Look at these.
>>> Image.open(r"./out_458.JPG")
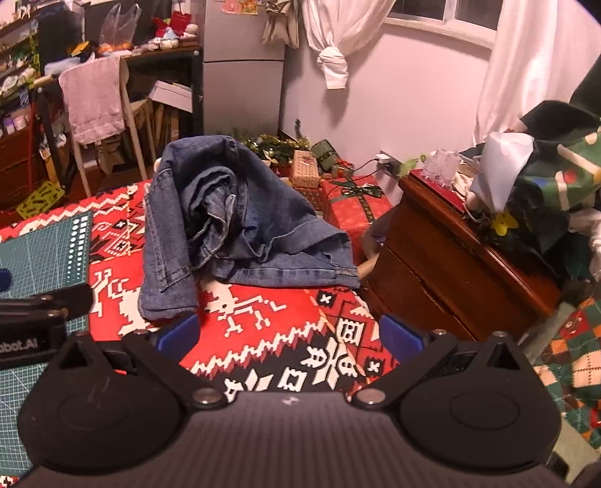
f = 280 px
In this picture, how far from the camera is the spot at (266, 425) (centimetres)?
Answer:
4.8 cm
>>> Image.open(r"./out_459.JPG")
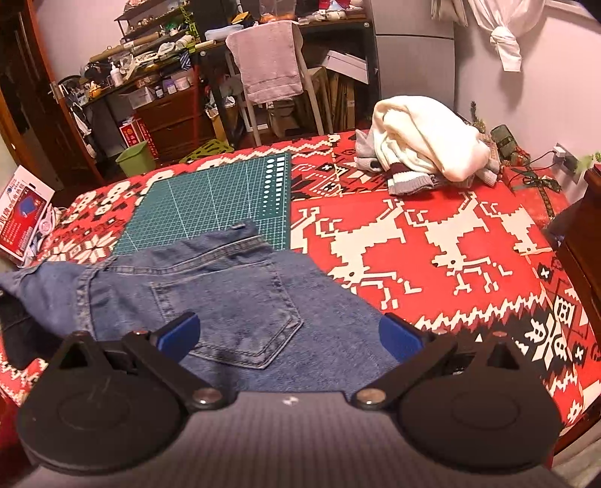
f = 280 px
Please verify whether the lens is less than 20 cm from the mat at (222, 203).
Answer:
No
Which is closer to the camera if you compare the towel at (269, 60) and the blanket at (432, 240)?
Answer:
The blanket
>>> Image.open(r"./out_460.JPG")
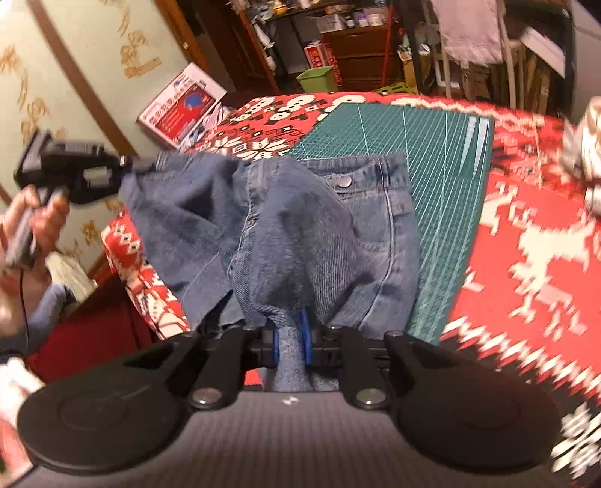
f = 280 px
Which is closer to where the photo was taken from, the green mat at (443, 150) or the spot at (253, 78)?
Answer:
The green mat at (443, 150)
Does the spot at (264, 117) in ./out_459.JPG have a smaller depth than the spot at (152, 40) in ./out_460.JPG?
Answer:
No
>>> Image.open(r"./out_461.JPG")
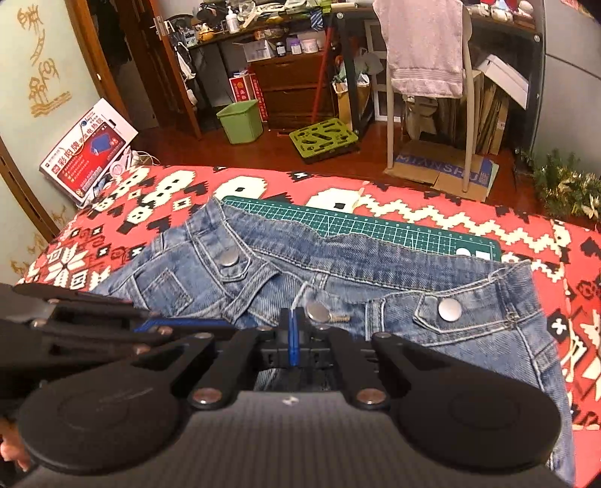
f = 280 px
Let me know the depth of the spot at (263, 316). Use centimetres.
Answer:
18.7 cm
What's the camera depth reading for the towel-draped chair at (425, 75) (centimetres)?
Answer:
72.4 cm
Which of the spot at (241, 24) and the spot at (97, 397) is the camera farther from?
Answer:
The spot at (241, 24)
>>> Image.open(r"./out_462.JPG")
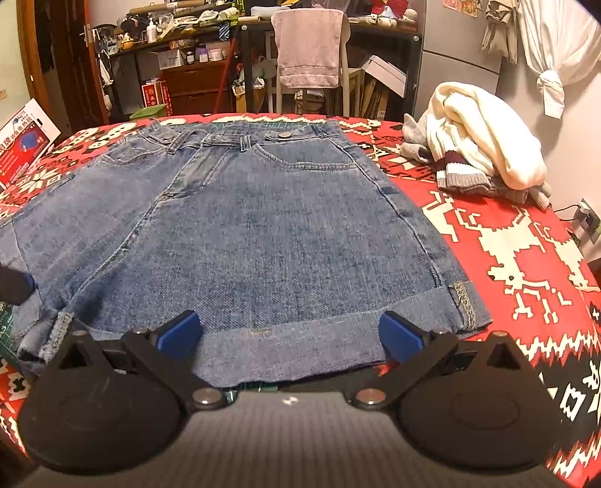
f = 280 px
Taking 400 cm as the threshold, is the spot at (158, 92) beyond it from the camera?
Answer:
No
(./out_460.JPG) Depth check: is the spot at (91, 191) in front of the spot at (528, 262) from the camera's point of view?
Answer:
No
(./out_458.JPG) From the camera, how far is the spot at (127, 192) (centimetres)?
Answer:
49.4 cm
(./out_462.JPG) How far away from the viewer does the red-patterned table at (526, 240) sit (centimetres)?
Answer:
21.1 cm
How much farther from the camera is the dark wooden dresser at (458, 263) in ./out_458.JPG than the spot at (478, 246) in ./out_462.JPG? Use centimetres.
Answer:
37.5 cm
